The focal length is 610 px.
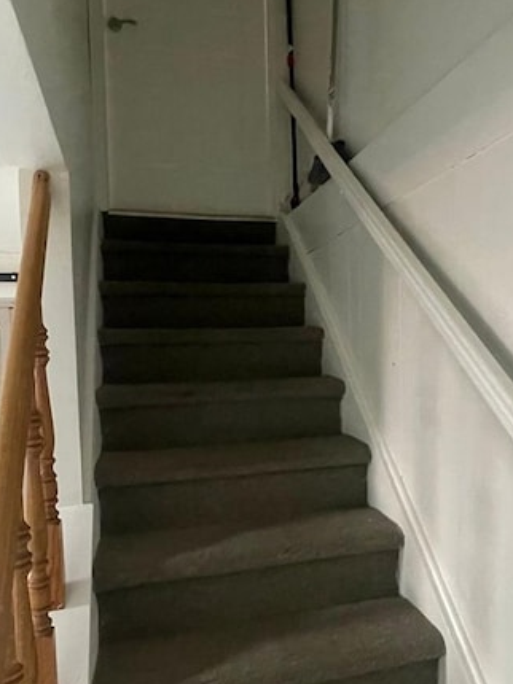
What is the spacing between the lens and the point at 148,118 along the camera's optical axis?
131 inches

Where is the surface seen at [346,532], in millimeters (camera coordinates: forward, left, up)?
(1662, -258, -544)

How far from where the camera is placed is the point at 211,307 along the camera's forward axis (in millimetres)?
2464

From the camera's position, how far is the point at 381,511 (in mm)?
1793

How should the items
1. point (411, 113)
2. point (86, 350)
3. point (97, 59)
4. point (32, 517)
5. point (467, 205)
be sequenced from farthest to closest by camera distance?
point (97, 59) > point (86, 350) > point (411, 113) > point (467, 205) > point (32, 517)

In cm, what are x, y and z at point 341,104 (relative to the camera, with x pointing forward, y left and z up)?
(243, -34, 92)

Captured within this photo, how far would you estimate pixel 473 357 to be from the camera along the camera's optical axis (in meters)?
1.21

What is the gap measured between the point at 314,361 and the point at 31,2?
1447 millimetres

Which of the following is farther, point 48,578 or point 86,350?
point 86,350

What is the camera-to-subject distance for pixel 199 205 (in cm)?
336

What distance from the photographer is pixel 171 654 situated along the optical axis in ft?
4.65

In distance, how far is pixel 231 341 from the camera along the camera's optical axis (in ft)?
7.40

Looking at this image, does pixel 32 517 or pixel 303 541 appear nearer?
pixel 32 517

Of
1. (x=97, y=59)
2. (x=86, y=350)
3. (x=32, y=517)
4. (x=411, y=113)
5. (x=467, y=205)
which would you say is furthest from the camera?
(x=97, y=59)

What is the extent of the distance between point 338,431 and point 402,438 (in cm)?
42

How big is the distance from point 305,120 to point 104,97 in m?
1.24

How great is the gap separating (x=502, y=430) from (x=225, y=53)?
2.84 m

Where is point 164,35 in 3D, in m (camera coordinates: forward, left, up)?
(3.36, 0.46, 1.58)

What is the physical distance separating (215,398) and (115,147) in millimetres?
1853

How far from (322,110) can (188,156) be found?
872 millimetres

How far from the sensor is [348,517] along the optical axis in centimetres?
174

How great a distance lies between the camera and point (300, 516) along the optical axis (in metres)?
1.79

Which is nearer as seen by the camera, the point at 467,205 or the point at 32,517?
the point at 32,517
